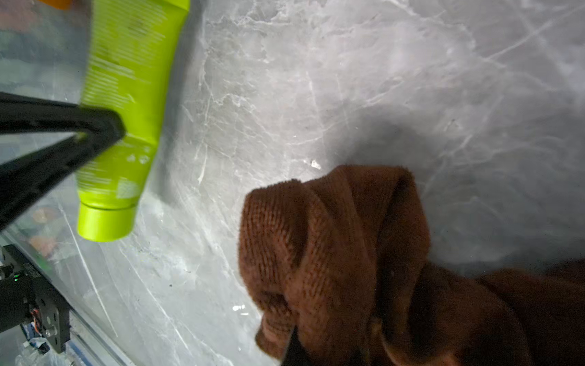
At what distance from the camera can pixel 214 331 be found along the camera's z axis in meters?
0.188

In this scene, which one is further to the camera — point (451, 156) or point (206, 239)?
point (206, 239)

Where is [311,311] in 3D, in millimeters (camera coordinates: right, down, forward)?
(6, 34, 66)

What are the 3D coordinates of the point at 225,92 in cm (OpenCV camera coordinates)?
(-4.1, -5.3, 14.5)

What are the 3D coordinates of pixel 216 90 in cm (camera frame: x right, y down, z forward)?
(-4.7, -5.5, 14.9)

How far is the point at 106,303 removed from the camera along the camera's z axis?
281 millimetres

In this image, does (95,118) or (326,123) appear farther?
(95,118)

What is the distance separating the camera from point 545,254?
78 millimetres

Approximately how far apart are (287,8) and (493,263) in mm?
144

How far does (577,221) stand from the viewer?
0.072 meters

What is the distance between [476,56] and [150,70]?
0.168 meters

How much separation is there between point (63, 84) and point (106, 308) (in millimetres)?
228

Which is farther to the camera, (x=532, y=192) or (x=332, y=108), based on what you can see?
(x=332, y=108)

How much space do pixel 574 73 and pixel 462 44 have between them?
36 millimetres

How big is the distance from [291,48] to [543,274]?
0.141m

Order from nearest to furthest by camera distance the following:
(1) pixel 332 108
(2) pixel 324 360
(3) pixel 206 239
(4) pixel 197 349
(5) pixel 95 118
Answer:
(2) pixel 324 360 < (1) pixel 332 108 < (5) pixel 95 118 < (3) pixel 206 239 < (4) pixel 197 349

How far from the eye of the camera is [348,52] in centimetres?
10.3

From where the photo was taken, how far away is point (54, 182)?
129 millimetres

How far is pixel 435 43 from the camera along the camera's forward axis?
0.085 m

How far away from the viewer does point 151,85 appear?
14.8 cm

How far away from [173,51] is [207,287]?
6.09 inches

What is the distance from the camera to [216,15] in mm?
139

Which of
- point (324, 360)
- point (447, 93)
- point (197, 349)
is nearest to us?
point (324, 360)
